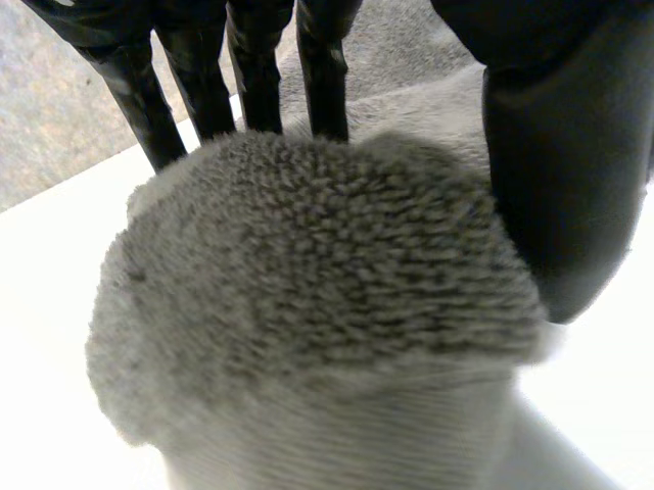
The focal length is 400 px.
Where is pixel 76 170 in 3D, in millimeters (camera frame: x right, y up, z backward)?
(-366, 113, -578)

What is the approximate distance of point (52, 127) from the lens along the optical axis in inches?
21.56

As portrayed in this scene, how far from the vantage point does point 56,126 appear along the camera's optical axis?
549 millimetres

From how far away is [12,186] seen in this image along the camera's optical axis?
21.71 inches

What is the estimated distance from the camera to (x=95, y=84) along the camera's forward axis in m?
0.551

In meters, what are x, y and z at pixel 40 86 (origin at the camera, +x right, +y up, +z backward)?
(-0.381, 0.215, -0.526)

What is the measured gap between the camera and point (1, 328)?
0.323 m

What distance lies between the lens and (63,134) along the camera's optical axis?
0.556m

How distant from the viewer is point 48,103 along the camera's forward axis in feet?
1.758

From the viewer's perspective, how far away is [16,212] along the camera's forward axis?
1.674 ft

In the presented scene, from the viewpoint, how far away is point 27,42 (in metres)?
0.505
